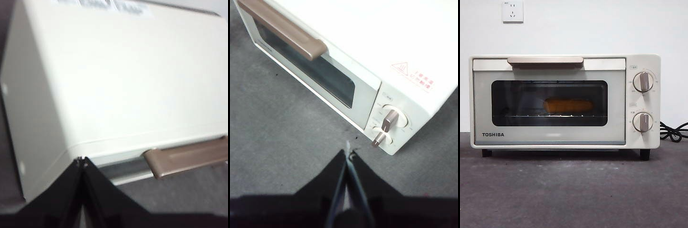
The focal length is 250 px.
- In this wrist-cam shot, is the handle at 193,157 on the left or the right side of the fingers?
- right
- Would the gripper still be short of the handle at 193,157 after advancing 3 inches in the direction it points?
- yes
